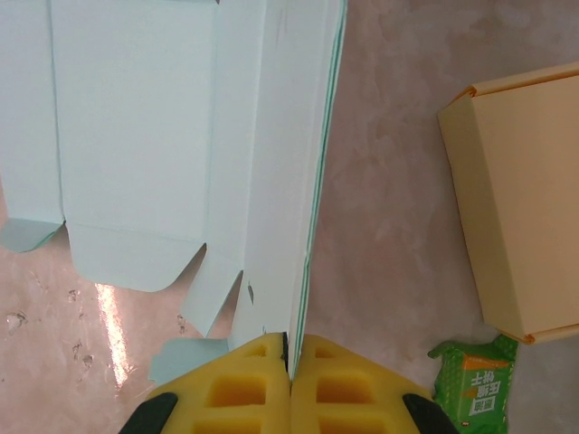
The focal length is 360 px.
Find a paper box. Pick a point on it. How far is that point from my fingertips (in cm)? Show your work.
Where the fingertips would meet: pixel (292, 355), depth ≈ 9.3 cm
Paper box: pixel (511, 128), depth ≈ 20.2 cm
Ahead = object depth - fingertip depth = 20.2 - 9.3 = 10.9 cm
Right of the fingertips ≈ 12.6 cm
Down from the fingertips ≈ -8.8 cm
Distance = √(ahead² + right² + down²) = √(10.9² + 12.6² + (-8.8)²) = 18.8 cm
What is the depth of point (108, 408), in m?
0.239
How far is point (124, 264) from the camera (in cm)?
23.1
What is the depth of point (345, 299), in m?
0.241
